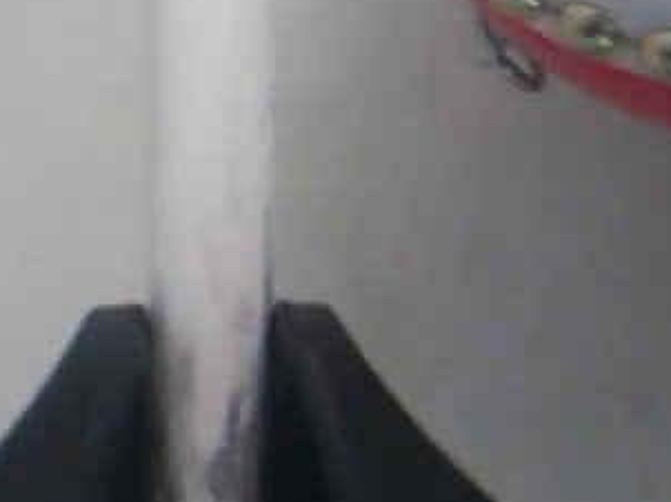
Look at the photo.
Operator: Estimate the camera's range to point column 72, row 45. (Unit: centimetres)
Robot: Approx. 32.0 centimetres
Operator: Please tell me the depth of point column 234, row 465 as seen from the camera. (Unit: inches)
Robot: Approx. 4.3 inches
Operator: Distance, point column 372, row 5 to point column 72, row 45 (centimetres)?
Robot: Approx. 10.0 centimetres
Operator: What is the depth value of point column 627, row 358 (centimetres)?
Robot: Approx. 25.5 centimetres
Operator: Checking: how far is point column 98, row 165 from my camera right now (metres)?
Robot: Approx. 0.320 metres
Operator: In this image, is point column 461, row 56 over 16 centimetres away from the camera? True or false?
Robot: True
